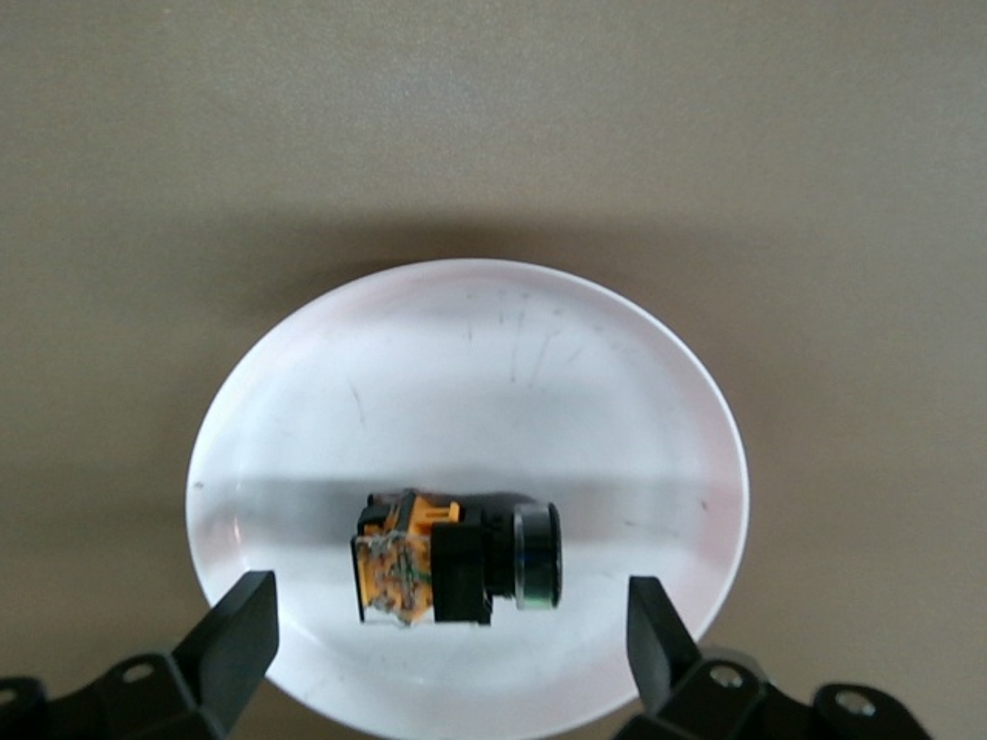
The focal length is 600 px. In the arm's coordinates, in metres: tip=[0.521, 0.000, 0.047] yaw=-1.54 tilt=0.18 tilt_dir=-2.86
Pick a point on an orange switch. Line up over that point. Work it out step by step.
Orange switch: at (458, 557)
Spot straight below the gripper: (458, 534)
Error right in the image ≈ 0.000 m
Error up in the image ≈ -0.006 m
Image right, in the arm's axes = (cos(yaw), sin(yaw)) = (cos(-1.54), sin(-1.54)) = (0.031, -1.000)
Image up, in the arm's axes = (-sin(yaw), cos(yaw)) = (1.000, 0.031)
Move = error right × image right + error up × image up = 0.000 × (0.031, -1.000) + (-0.006) × (1.000, 0.031) = (-0.006, 0.000) m
Target = tip + move = (0.521, 0.000) + (-0.006, 0.000) = (0.515, 0.000) m
Distance to move = √((-0.006)² + 0.000²) = 0.006 m
Lined up before moving (within 0.02 m)? 0.006 < 0.02, so yes
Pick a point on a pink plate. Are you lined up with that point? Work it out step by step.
Pink plate: at (464, 372)
Spot straight below the gripper: (458, 534)
Error right in the image ≈ 0.002 m
Error up in the image ≈ 0.048 m
Image right, in the arm's axes = (cos(yaw), sin(yaw)) = (cos(-1.54), sin(-1.54)) = (0.031, -1.000)
Image up, in the arm's axes = (-sin(yaw), cos(yaw)) = (1.000, 0.031)
Move = error right × image right + error up × image up = 0.002 × (0.031, -1.000) + 0.048 × (1.000, 0.031) = (0.048, -0.001) m
Target = tip + move = (0.521, 0.000) + (0.048, -0.001) = (0.569, -0.001) m
Distance to move = √(0.048² + (-0.001)²) = 0.048 m
Lined up (within 0.02 m)? 0.048 ≥ 0.02, so no
